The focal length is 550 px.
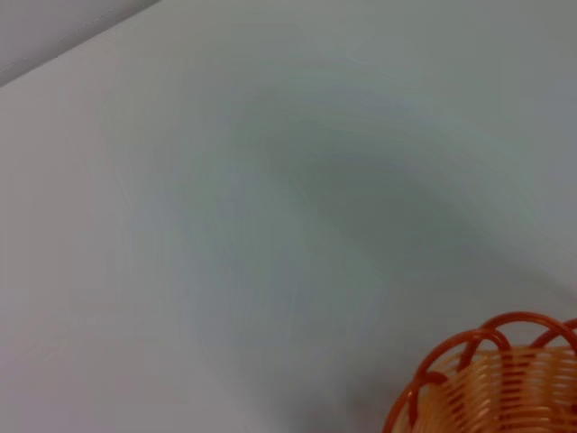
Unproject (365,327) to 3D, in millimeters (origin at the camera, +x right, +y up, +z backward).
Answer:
(36, -47, -238)

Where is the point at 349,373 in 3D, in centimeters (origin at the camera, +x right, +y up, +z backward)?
(2.8, -6.4, -22.8)

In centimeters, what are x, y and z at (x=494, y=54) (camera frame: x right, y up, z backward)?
(12.4, 9.6, -32.4)

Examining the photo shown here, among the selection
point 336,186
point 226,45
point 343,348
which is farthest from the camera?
point 226,45

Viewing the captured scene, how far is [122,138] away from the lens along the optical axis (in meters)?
0.291

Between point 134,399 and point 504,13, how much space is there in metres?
0.304

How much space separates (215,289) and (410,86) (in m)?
0.161

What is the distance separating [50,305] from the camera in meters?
0.242

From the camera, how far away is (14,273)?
0.250 metres

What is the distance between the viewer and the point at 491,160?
0.932 feet

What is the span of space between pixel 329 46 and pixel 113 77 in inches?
4.97

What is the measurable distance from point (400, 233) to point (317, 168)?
5.4 cm

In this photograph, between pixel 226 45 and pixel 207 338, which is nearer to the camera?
pixel 207 338

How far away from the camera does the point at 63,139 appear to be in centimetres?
29.0

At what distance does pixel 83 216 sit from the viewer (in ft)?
0.872

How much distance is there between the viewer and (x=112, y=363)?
22.9 cm

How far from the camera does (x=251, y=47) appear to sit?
1.070 feet

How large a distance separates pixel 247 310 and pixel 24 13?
200mm

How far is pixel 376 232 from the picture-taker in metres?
0.262

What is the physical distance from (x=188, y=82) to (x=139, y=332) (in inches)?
5.78

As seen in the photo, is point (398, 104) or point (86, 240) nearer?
point (86, 240)

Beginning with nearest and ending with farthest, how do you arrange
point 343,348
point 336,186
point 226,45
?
1. point 343,348
2. point 336,186
3. point 226,45
